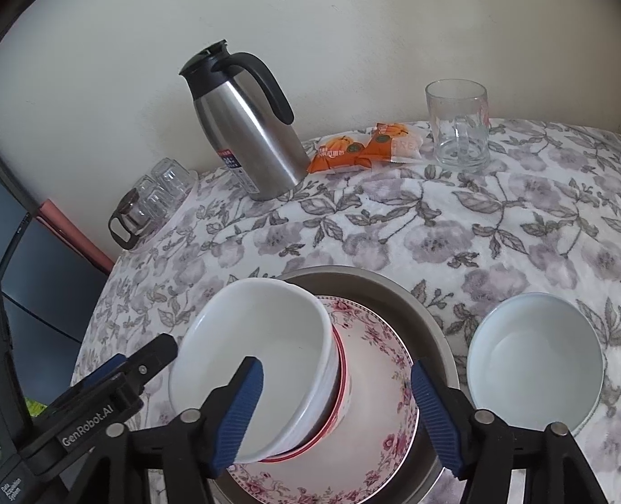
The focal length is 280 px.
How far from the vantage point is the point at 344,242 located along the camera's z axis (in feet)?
1.118

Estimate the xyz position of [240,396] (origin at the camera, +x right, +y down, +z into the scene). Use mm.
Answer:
(-25, 48, 82)

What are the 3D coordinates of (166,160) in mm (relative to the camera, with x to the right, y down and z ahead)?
(-390, -257, 653)

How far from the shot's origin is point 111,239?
120.7 cm

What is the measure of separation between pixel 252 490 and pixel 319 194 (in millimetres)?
382

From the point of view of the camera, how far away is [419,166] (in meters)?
0.360

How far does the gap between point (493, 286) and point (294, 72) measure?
1.634ft

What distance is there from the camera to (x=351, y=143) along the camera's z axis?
408mm

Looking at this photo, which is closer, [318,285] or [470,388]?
[470,388]

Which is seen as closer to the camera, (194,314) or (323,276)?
(323,276)

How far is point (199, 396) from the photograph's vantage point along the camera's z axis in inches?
6.34

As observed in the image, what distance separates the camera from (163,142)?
0.656 meters

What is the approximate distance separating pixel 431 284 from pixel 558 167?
0.926ft

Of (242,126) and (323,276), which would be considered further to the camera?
(242,126)

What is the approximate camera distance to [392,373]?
188 millimetres

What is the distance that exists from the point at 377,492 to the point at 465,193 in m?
0.320

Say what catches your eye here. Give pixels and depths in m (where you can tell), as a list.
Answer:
- red-rimmed bowl (345, 376): 0.151 m
- pink-flowered plate (374, 475): 0.140 m
- steel pan (433, 331): 0.175 m
- white bowl (275, 331)
- glass mug (458, 123)

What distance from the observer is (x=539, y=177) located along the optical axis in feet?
0.880
